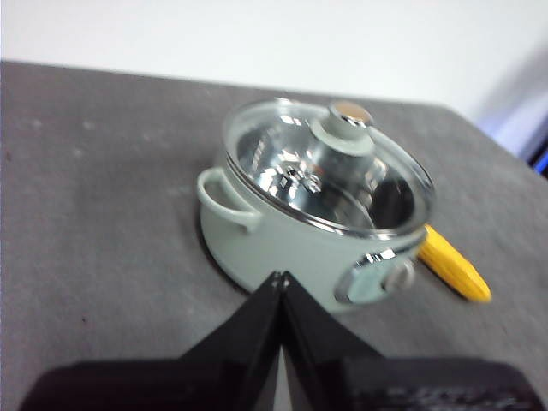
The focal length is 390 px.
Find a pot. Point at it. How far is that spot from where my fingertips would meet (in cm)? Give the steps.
Where the fingertips would meet: at (280, 284), depth ≈ 13.3 cm
Pot: at (284, 214), depth ≈ 33.2 cm
Forward = object depth - fingertip depth = 33.2 - 13.3 = 19.9 cm
Right of the fingertips ≈ 0.4 cm
Down from the fingertips ≈ -2.0 cm
Straight-line distance = √(forward² + right² + down²) = √(19.9² + 0.4² + (-2.0)²) = 20.0 cm
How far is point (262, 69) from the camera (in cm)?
86.4
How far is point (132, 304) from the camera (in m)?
0.377
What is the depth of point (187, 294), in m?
0.404
